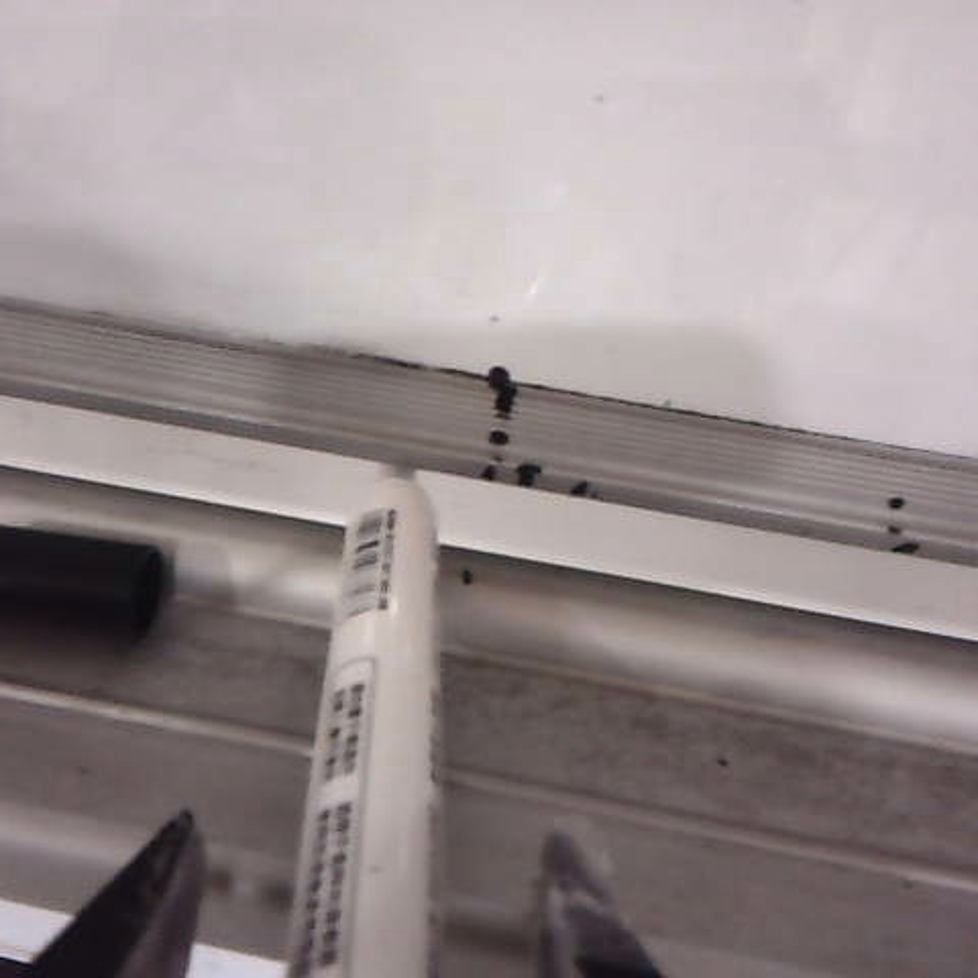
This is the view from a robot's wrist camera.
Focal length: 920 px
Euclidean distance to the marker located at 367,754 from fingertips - 10 mm
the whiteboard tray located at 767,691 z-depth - 149 mm
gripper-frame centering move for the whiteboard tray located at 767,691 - 58 mm to the right, 24 mm down
